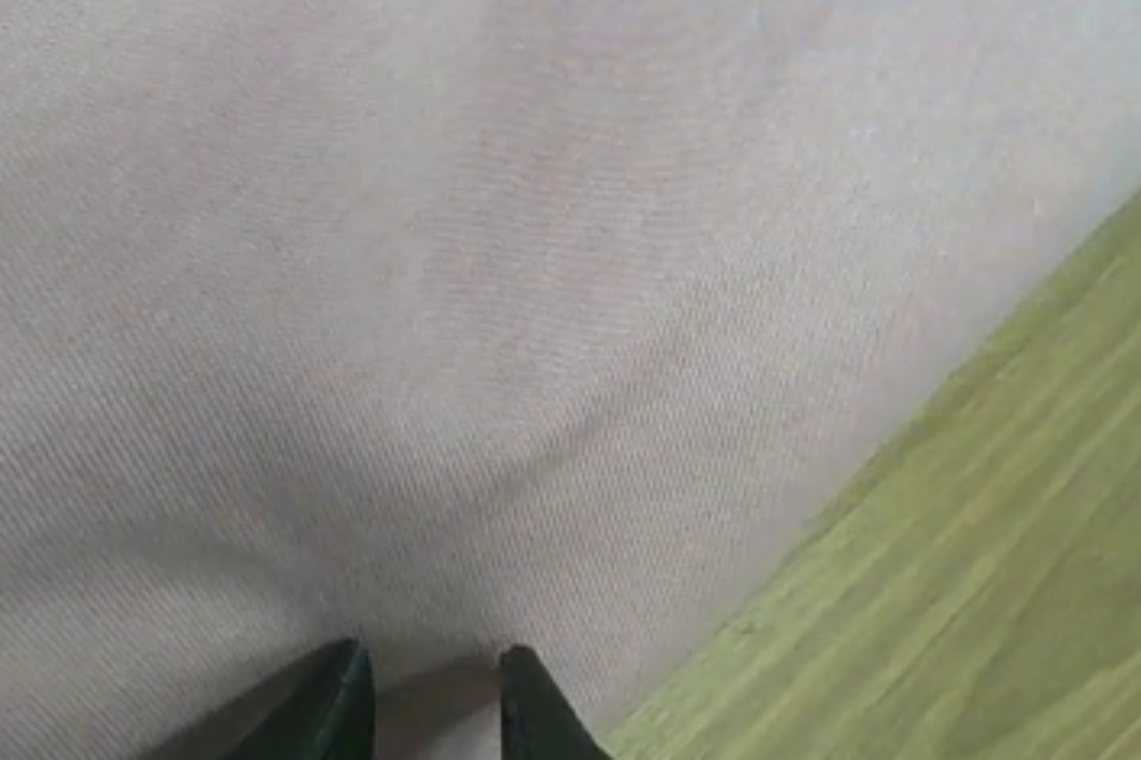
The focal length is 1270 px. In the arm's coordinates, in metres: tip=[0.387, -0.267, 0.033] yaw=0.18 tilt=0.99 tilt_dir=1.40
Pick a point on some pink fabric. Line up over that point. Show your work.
Pink fabric: pixel (95, 218)
Going straight down, the gripper lands at: (426, 676)
Gap right in the picture ≈ -0.039 m
Gap up in the picture ≈ 0.048 m
Picture right, in the arm's axes = (cos(yaw), sin(yaw)) = (cos(0.18), sin(0.18)) = (0.984, 0.179)
Picture up, in the arm's axes = (-sin(yaw), cos(yaw)) = (-0.179, 0.984)
Move = gap right × picture right + gap up × picture up = -0.039 × (0.984, 0.179) + 0.048 × (-0.179, 0.984) = (-0.047, 0.040) m
New position = tip + move = (0.387, -0.267) + (-0.047, 0.040) = (0.340, -0.227) m
Distance to move = √((-0.047)² + 0.040²) = 0.062 m
Lined up to begin with (within 0.02 m)? 0.062 ≥ 0.02, so no
